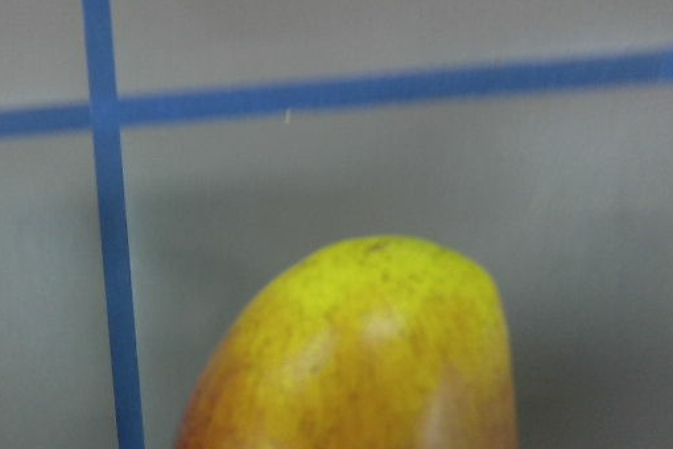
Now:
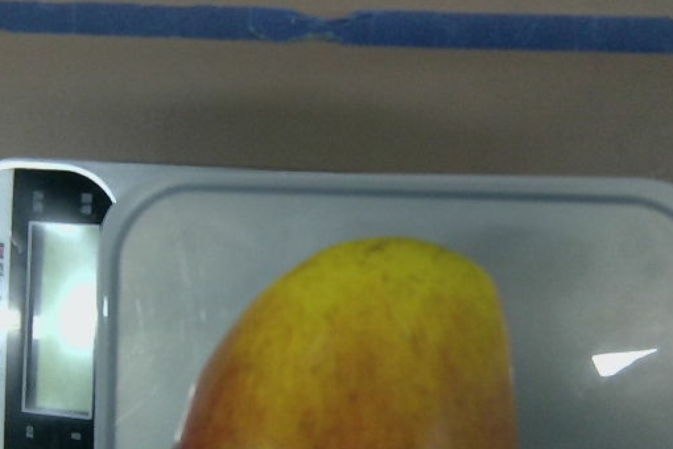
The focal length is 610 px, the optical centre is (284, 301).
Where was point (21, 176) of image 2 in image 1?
out of view
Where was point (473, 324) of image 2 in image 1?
moved
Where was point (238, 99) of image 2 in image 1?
out of view
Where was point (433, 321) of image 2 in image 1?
moved
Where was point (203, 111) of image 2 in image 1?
out of view
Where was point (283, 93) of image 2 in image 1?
out of view
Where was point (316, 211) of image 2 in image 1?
out of view
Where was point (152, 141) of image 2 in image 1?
out of view
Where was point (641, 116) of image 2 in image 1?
out of view
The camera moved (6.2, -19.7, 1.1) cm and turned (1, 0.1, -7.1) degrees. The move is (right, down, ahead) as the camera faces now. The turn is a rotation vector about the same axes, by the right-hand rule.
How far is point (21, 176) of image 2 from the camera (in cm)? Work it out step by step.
Match in image 1: out of view, so can't triangulate
Depth ~ 17.2 cm
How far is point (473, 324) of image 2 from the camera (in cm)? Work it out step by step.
Match in image 1: it moved, so can't triangulate
Depth ~ 12.8 cm
